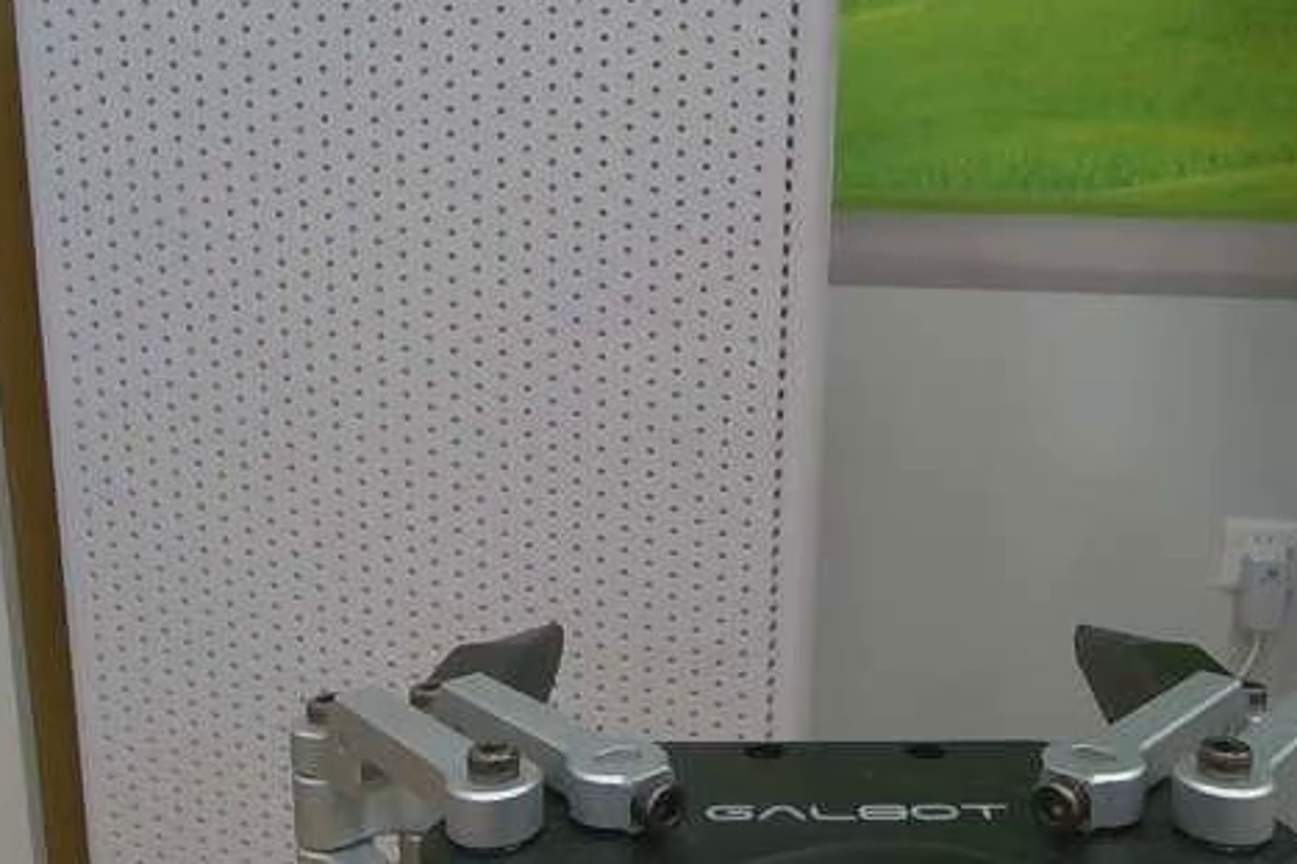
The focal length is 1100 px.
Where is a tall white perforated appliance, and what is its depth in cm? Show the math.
Location: (431, 59)
Opposite edges: (50, 396), (817, 407)
Apparent span = sqrt((817 - 50)^2 + (407 - 396)^2) = 767 px
Real span: about 54.2 cm
Depth = focal length * real span / apparent span = 1100 * 54.2 / 767 = 77.7 cm
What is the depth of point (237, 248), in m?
0.74
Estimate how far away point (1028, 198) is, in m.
1.21
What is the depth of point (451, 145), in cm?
71.8
